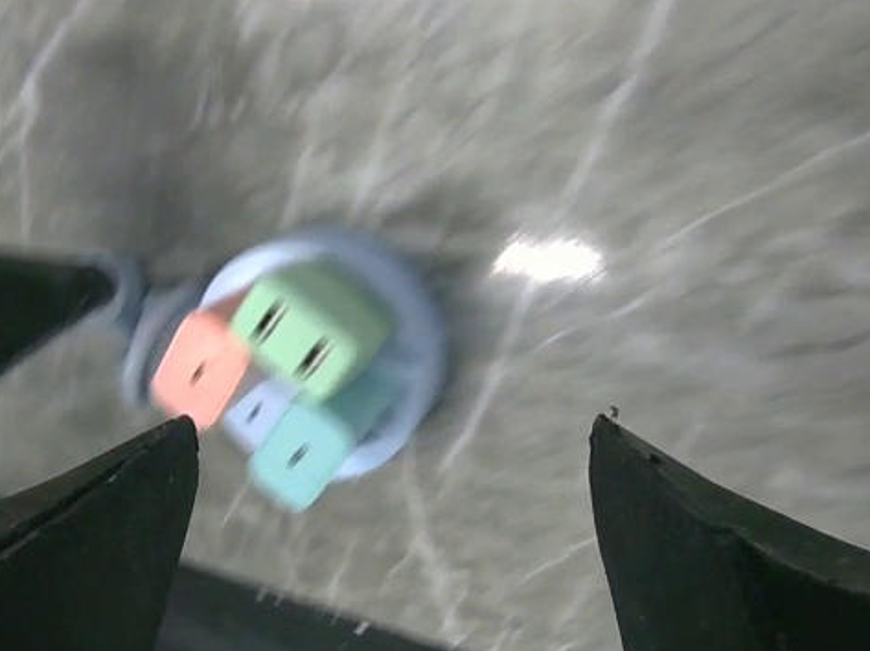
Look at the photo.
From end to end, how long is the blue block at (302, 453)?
~5.8 cm
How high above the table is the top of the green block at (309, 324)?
~8.1 cm
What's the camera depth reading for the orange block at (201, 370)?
~25.1 cm
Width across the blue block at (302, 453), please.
~2.5 cm
